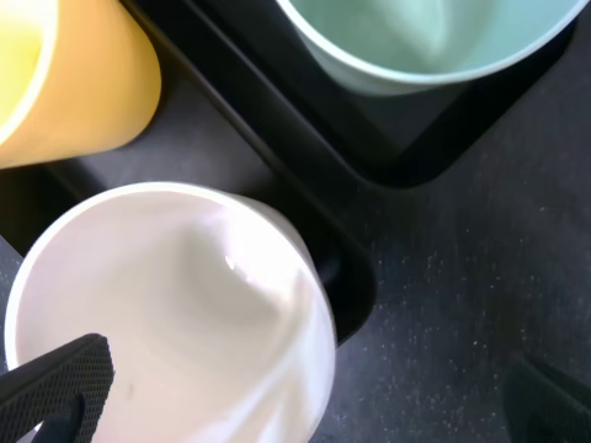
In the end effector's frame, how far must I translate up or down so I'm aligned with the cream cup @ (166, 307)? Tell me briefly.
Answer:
Move 22 millimeters down.
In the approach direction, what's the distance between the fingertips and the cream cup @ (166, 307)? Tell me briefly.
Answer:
Something like 48 millimeters.
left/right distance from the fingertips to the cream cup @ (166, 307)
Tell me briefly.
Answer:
Roughly 54 millimeters left.
